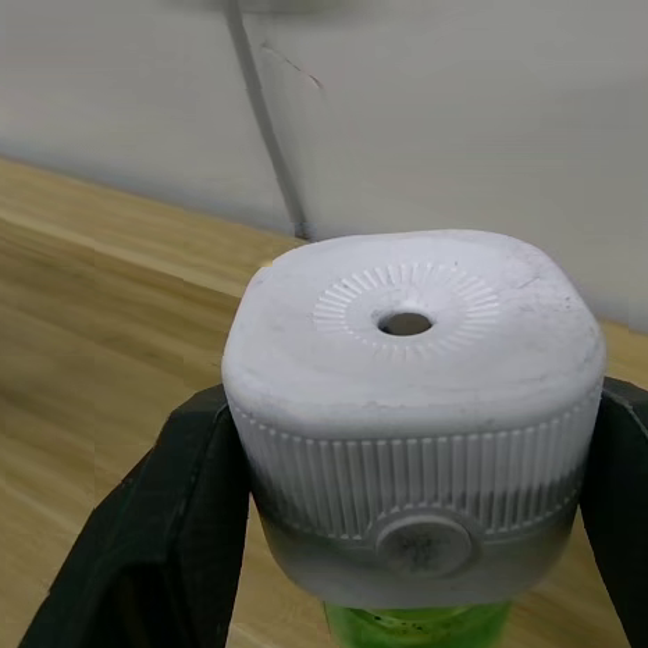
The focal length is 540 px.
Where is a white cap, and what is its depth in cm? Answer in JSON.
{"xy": [412, 376], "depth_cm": 6.9}
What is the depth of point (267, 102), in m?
0.267
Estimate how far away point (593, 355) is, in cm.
7.2
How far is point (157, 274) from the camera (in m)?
0.309
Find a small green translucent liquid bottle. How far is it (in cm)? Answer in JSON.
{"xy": [434, 636], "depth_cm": 8.9}
